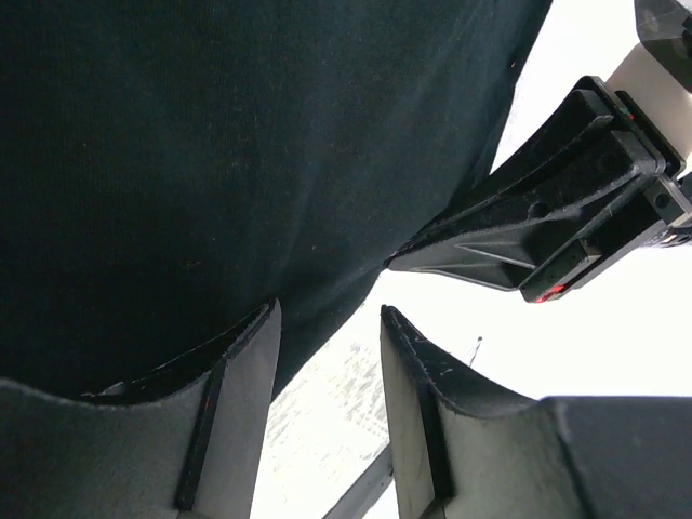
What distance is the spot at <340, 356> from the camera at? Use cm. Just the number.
26.0
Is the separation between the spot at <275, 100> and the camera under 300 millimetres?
Yes
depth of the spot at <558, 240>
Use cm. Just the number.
21.0
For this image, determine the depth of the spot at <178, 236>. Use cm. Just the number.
11.8
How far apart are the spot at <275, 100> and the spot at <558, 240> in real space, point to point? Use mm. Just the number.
158
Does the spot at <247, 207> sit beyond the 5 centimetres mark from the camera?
Yes
